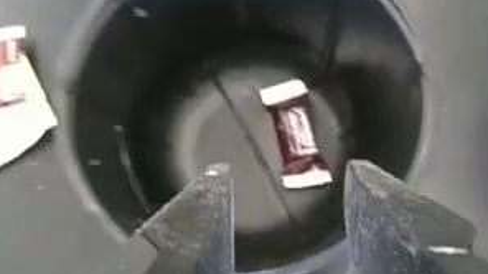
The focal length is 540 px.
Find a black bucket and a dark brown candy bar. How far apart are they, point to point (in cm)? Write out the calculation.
Black bucket: at (248, 14), depth ≈ 34.7 cm
Dark brown candy bar: at (286, 98), depth ≈ 37.6 cm
Offset in the image plane ≈ 6.1 cm
Depth offset = 37.6 - 34.7 = 2.9 cm
Straight-line distance = √(offset in the image plane² + depth offset²) = √(6.1² + 2.9²) = 6.8 cm
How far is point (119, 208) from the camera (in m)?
0.267
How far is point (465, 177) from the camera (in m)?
0.362
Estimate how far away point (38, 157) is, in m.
0.394
